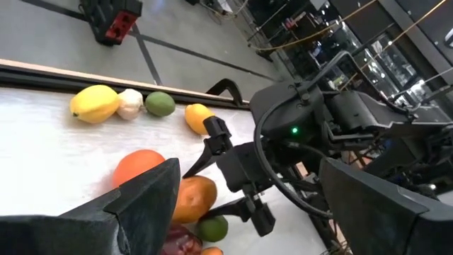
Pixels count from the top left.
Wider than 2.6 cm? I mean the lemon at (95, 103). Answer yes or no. Yes.
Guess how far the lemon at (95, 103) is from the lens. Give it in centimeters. 30.3 cm.
